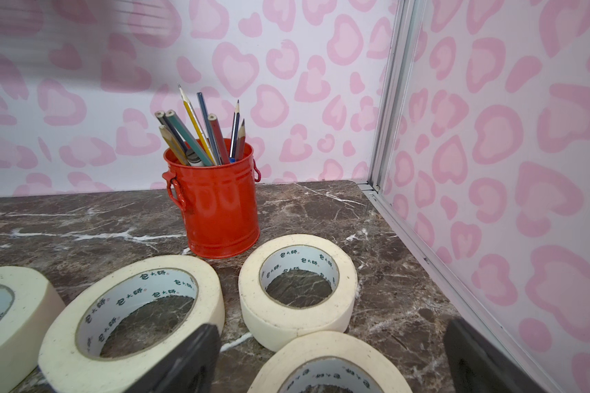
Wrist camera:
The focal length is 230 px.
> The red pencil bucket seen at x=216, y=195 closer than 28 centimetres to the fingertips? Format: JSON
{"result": true}
